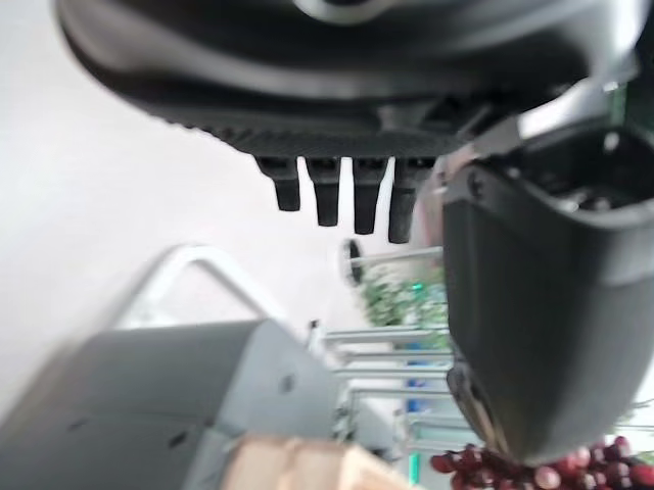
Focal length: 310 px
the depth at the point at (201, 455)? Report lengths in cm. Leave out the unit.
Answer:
30.4
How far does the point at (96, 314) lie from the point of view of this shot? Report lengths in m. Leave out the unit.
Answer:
0.592
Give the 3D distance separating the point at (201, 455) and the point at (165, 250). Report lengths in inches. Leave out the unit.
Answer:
21.9
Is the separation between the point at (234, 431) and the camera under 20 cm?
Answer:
no
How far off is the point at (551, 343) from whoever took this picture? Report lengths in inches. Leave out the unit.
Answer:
2.4
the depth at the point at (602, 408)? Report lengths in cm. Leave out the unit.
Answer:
6.7
